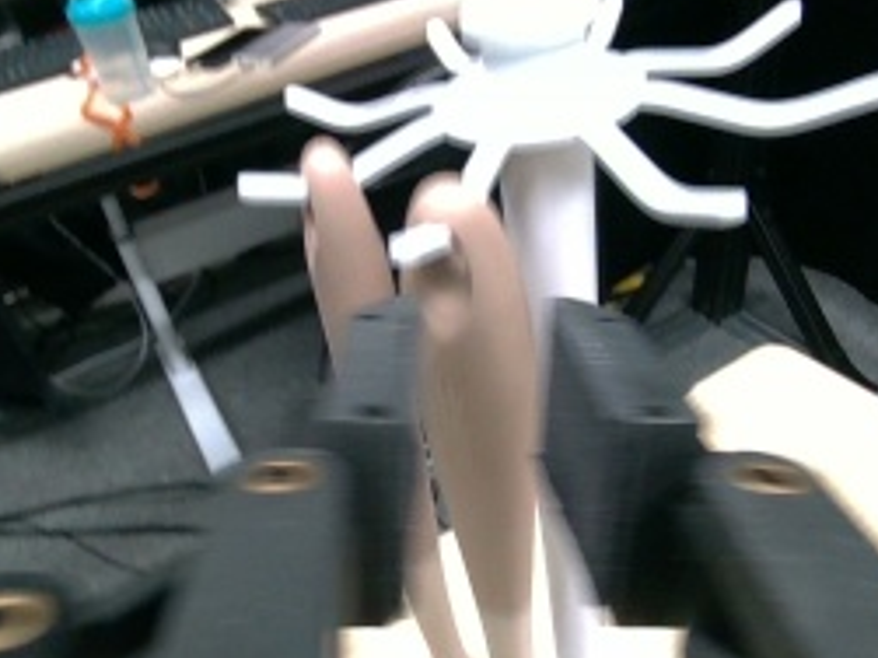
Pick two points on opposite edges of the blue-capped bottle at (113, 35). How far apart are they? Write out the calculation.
Real size ~ 7.6 cm
Endpoints: (86, 49), (136, 24)
Size in pixels = sqrt((136 - 86)**2 + (49 - 24)**2) = 56 px
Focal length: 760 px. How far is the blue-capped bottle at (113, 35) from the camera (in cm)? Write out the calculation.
Distance from the camera = focal length * real size / size in pixels = 760 * 7.6 / 56 = 103.1 cm
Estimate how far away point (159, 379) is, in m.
1.799
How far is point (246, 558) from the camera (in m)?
0.063
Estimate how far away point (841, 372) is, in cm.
155.0
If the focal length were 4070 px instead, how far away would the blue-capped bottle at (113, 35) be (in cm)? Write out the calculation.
Distance from the camera = focal length * real size / size in pixels = 4070 * 7.6 / 56 = 552.4 cm
